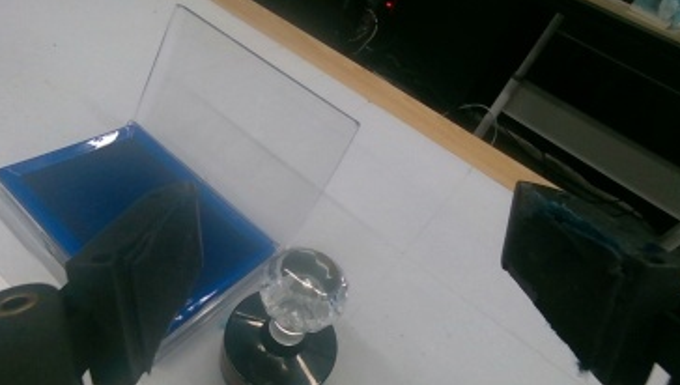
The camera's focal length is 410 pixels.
Checking the spot at (249, 64) against the stamp at pixel (286, 348), the one with less depth is the stamp at pixel (286, 348).
Of the spot at (161, 305) and the spot at (189, 382), the lower depth value goes to the spot at (161, 305).
The range from the camera to the spot at (297, 79) is 40.5 cm.
